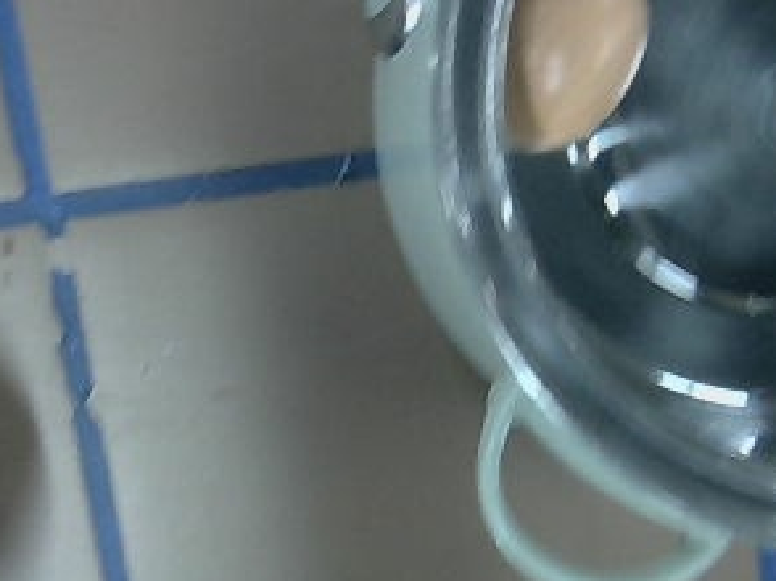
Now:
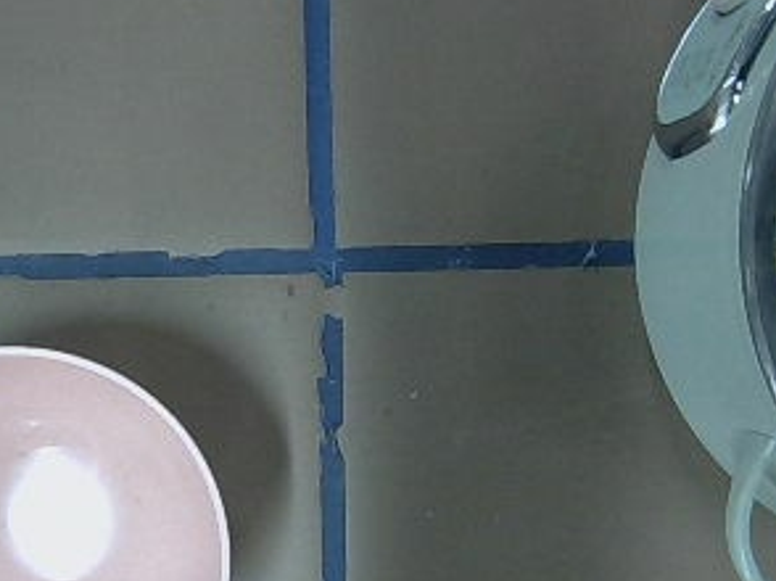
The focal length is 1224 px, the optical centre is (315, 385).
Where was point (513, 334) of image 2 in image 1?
[270, 266]
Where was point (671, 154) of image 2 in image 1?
[390, 50]
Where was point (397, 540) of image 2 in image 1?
[173, 508]
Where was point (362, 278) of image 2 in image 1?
[89, 224]
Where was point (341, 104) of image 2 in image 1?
[33, 22]
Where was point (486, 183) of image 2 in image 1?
[215, 96]
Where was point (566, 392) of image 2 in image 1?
[338, 324]
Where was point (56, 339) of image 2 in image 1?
out of view
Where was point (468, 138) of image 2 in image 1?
[187, 45]
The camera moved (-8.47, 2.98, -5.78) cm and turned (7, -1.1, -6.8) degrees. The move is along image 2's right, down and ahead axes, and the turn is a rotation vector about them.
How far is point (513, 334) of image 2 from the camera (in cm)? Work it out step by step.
In image 1: (270, 266)
Lens distortion: small
Corrected for the turn = (270, 266) rotated by (-7, 1.1, 6.8) degrees = (299, 413)
Disparity in x = 299 - 513 = -214 px
Pixels from centre = 299 - 315 = -16 px
Depth = (focal length × move right - pixels from centre × move ahead) / disparity = (1224 × (-8.47) - (-16) × (-5.78)) / (-214) = (-10367.28 - 92.48) / (-214) = -10459.76 / (-214) = 48.9 cm
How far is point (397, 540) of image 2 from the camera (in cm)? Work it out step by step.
In image 1: (173, 508)
Lens distortion: small
Corrected for the turn = (173, 508) rotated by (-7, 1.1, 6.8) degrees = (171, 644)
Disparity in x = 171 - 397 = -226 px
Pixels from centre = 171 - 315 = -144 px
Depth = (focal length × move right - pixels from centre × move ahead) / disparity = (1224 × (-8.47) - (-144) × (-5.78)) / (-226) = (-10367.28 - 832.32) / (-226) = -11199.6 / (-226) = 49.6 cm
